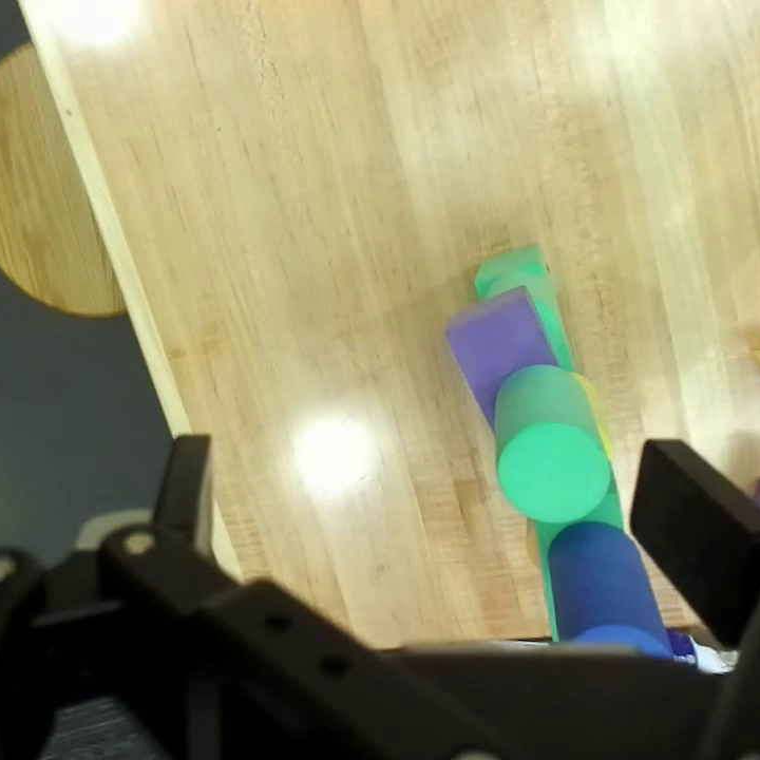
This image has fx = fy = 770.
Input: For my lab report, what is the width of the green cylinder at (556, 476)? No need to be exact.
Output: ~4 centimeters
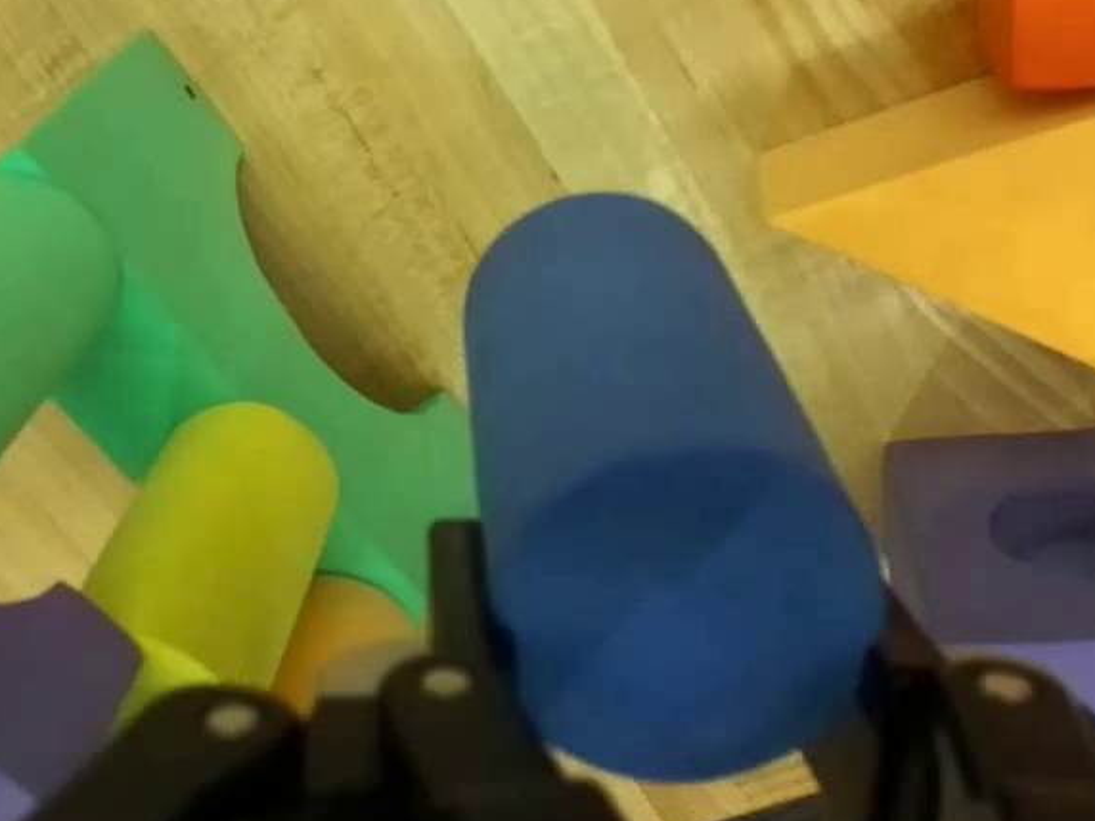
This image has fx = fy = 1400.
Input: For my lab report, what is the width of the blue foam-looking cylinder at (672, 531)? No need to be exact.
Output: ~4 centimeters
